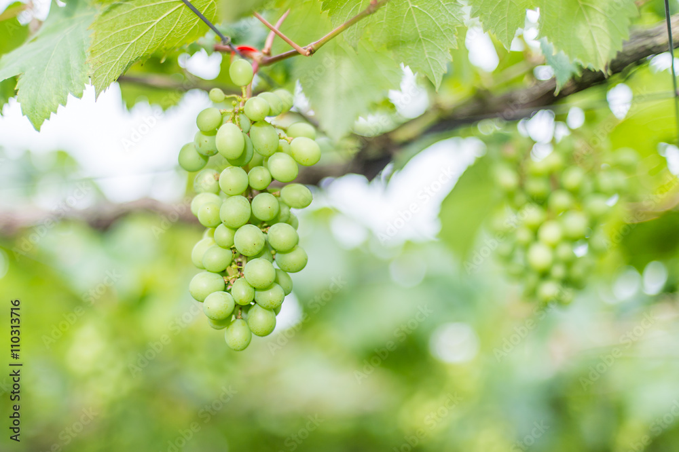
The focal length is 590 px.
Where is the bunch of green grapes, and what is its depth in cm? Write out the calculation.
Location: (248, 208)
Opposite edges: (242, 349), (250, 66)
Size in the image = √((250 − 242)² + (349 − 66)²) = 283 px
True size ≈ 17.0 cm
Depth = focal length × true size / size in the image = 590 × 17.0 / 283 = 35.4 cm
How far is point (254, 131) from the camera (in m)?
0.354
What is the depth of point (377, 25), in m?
0.366
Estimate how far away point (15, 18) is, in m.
0.490
